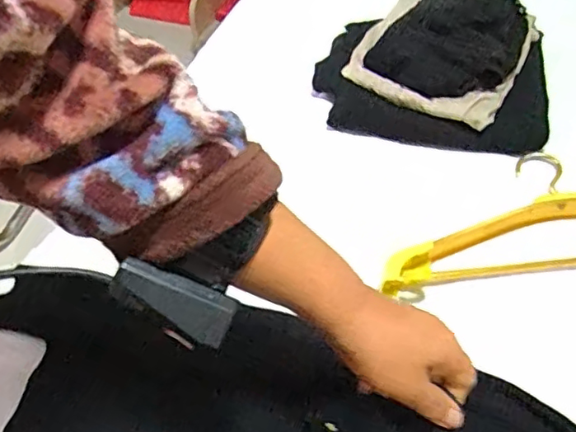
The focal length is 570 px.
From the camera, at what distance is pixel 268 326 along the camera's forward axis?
0.517 m

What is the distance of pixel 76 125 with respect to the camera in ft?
0.895

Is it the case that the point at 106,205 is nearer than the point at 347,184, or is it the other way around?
the point at 106,205

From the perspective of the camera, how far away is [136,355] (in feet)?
1.647

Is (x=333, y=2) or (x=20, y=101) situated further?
(x=333, y=2)

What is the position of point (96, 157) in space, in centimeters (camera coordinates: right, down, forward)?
(-9.5, -2.9, 29.4)

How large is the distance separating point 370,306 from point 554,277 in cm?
30.0

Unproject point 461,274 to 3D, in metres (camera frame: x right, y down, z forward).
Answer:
(0.173, 0.058, 0.550)

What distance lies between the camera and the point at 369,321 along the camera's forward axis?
34.3cm

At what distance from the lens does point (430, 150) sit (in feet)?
2.286

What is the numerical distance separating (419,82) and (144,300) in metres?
0.483

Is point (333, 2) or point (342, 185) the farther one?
point (333, 2)

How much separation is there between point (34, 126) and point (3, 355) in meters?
0.327

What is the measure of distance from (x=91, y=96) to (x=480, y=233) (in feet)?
1.445

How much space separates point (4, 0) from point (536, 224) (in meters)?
0.549

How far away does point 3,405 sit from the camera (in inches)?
19.55

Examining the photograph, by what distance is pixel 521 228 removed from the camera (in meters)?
0.610

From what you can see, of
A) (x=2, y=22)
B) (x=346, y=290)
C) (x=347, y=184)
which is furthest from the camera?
(x=347, y=184)

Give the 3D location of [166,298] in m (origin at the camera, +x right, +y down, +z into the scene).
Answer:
(-0.066, 0.045, 0.322)

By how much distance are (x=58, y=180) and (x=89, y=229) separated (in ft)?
0.109

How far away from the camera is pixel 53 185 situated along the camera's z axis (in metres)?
0.291

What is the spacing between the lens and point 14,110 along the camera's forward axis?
270 millimetres

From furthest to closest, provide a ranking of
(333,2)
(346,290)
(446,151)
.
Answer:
(333,2), (446,151), (346,290)
